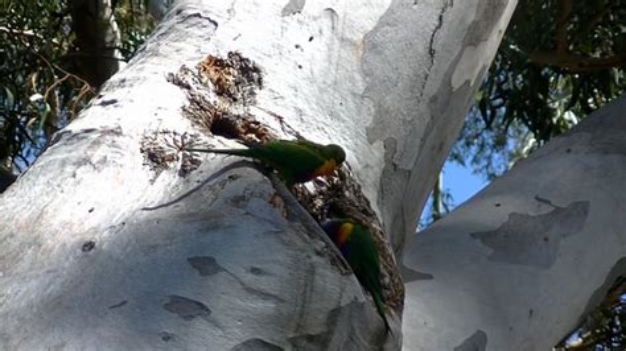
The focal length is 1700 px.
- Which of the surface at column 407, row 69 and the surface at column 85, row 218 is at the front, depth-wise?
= surface at column 85, row 218
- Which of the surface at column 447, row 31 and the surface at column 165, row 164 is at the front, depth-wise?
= surface at column 165, row 164
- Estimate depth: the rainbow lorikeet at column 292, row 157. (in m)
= 2.92
